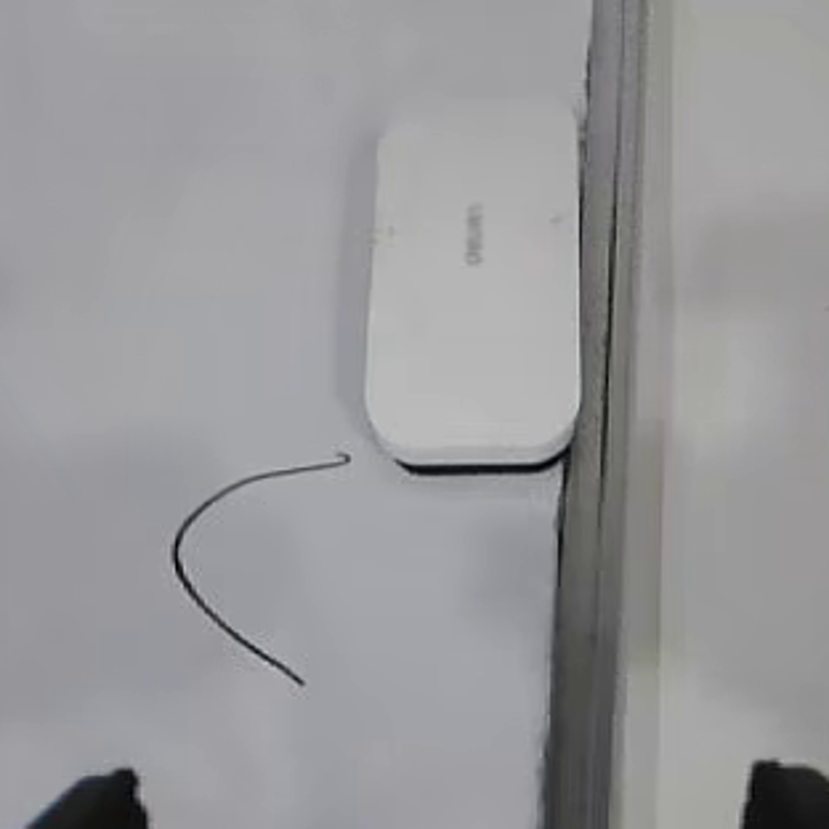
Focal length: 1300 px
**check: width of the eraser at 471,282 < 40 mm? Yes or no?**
no

